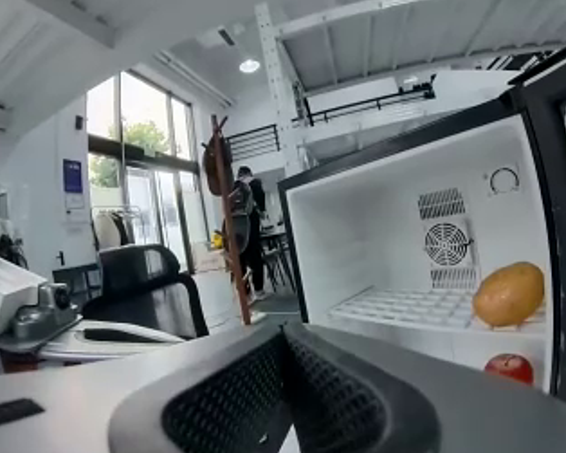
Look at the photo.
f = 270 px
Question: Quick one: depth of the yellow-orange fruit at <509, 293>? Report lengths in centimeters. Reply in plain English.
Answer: In camera coordinates, the yellow-orange fruit at <509, 293> has a depth of 25.7 cm.

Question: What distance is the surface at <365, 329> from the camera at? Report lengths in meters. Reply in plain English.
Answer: Measured from the camera, the surface at <365, 329> is 0.554 m away.

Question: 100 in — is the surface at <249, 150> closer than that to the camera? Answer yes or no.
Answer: No

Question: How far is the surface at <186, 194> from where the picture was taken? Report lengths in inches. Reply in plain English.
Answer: The camera is separated from the surface at <186, 194> by 230.1 in.

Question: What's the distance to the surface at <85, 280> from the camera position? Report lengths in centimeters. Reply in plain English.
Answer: The z-distance from the camera to the surface at <85, 280> is 309.9 cm.

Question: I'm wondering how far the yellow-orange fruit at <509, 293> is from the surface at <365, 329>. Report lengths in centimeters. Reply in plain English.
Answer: Between the surface at <365, 329> and the yellow-orange fruit at <509, 293>, the distance is 33.7 cm.

